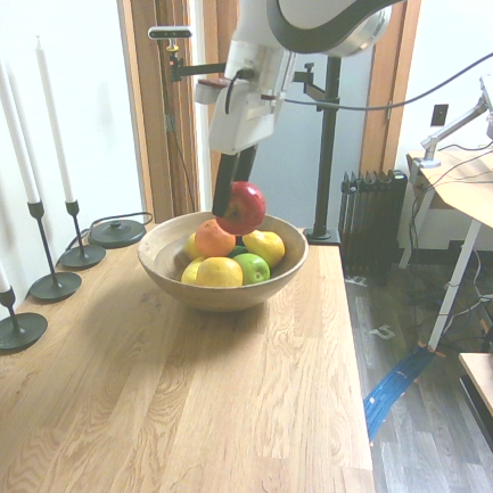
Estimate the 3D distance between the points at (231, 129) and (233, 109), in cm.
2.2
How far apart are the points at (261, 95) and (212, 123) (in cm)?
8.7
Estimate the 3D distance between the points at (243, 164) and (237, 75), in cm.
17.4
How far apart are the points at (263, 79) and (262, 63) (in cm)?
1.8
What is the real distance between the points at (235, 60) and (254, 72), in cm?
3.1
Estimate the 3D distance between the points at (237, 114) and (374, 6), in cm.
17.3
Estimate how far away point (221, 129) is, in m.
0.535
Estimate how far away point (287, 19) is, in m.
0.432
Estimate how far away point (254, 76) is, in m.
0.552
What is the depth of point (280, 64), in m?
0.548
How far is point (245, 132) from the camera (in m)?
0.564
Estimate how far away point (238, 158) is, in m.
0.603
